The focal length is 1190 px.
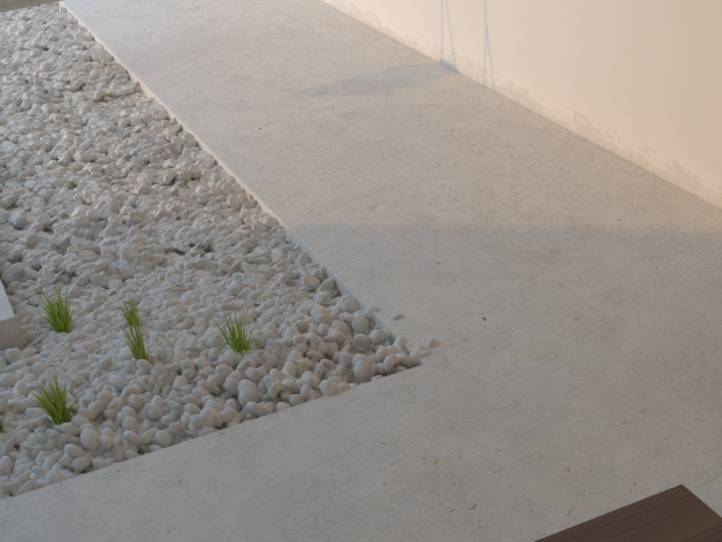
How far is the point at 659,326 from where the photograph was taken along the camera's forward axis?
2824mm

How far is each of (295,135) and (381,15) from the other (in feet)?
4.04

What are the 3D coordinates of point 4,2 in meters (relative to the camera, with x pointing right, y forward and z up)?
(-1.45, 4.90, 1.09)

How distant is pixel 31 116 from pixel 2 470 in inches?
102

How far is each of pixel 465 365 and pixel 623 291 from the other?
51 centimetres

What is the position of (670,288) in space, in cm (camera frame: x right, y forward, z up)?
(78, 298, -4)

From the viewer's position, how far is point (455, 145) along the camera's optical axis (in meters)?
4.00

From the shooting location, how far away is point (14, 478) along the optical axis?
8.57ft

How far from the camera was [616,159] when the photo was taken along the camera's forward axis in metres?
3.76

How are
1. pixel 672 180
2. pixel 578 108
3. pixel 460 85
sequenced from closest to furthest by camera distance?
1. pixel 672 180
2. pixel 578 108
3. pixel 460 85

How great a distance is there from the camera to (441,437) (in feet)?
8.22

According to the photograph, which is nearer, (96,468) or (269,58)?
(96,468)

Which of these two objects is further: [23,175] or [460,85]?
[460,85]

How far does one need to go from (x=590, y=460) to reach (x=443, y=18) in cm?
269

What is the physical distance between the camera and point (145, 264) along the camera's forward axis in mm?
3446

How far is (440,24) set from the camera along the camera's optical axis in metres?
4.73

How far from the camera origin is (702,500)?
2234 mm

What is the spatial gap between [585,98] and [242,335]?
157 centimetres

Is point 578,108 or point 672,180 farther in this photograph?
point 578,108

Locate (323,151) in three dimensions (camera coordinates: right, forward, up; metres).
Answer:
(-0.13, 4.08, 0.41)

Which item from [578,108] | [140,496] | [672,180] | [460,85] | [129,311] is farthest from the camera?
[460,85]

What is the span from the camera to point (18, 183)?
4252 mm

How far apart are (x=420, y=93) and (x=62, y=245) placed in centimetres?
156
